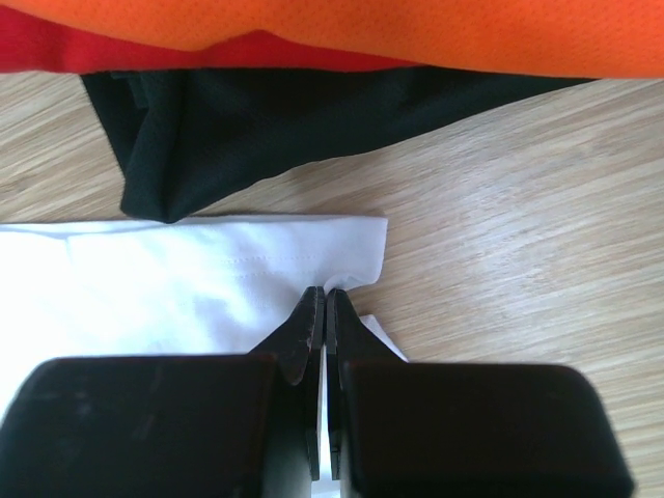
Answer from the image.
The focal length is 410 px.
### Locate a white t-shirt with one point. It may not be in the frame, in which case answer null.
[156, 292]

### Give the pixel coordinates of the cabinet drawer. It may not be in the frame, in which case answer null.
null

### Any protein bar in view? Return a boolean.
False

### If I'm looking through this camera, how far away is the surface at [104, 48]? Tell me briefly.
That's 4.0 inches.

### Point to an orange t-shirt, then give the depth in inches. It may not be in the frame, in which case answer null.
[416, 31], 2.9 inches

